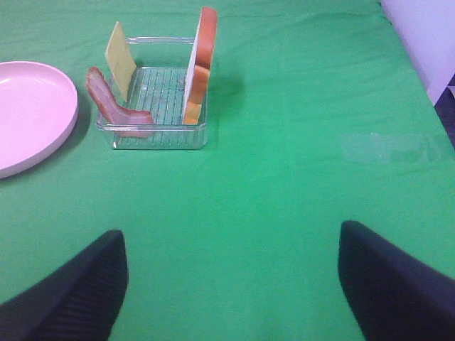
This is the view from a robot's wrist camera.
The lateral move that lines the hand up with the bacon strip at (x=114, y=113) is 13.9 centimeters left.
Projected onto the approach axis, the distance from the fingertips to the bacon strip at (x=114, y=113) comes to 35.6 centimeters.
